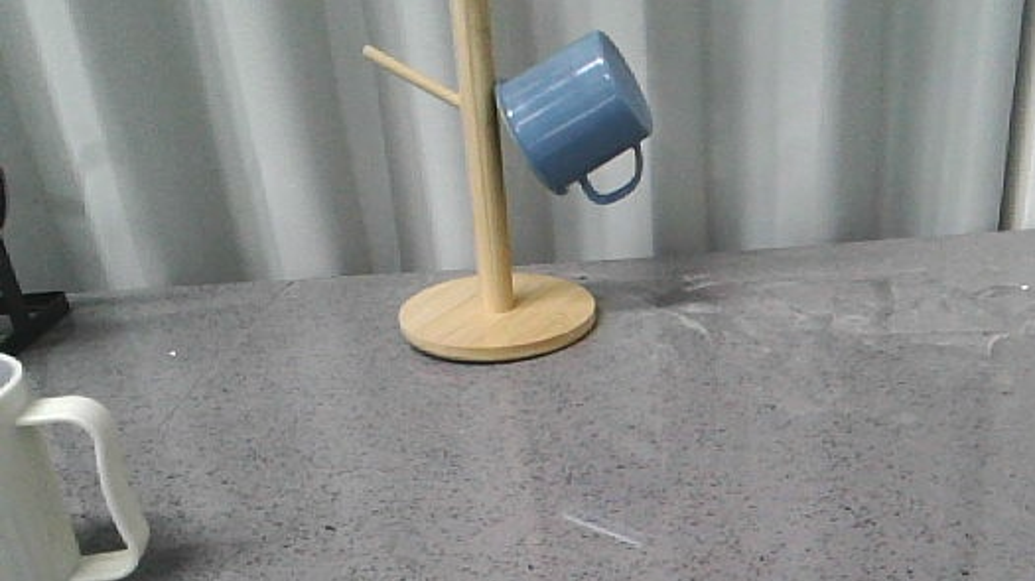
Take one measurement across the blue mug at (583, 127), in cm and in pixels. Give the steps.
Actual span ≈ 7.9 cm
Opposite edges: (527, 159), (643, 94)
Span in the image = √((643 - 527)² + (159 - 94)²) = 133 px
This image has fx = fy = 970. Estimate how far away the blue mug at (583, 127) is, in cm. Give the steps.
Depth = focal length × actual span / span in the image = 970 × 7.9 / 133 = 57.6 cm
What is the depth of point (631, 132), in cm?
55.5
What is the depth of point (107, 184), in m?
0.723
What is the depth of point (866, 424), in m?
0.487
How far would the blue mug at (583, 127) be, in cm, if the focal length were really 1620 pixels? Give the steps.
Depth = focal length × actual span / span in the image = 1620 × 7.9 / 133 = 96.2 cm
